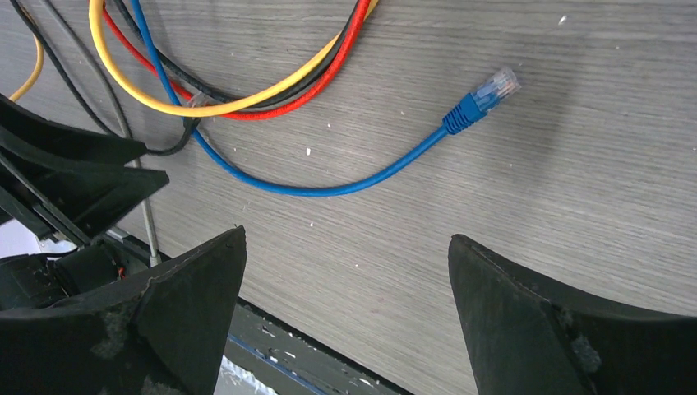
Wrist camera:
Can you tell how much farther the camera is from point <165, 240> than from point <69, 135> (millimeters)? A rough figure will do.
approximately 129 millimeters
Give me the depth of point <125, 267>. Give it in millimeters. A rough figure will do.
approximately 499 millimeters
how far apart point <487, 208> and point <542, 162>
Give it in millimeters. A rough figure will do.
approximately 41 millimeters
What distance is point <542, 162> from the camera at (millimeters)? A rough figure will do.
approximately 189 millimeters
Which one is more distant from the lens: point <300, 316> or point <487, 208>?
point <300, 316>
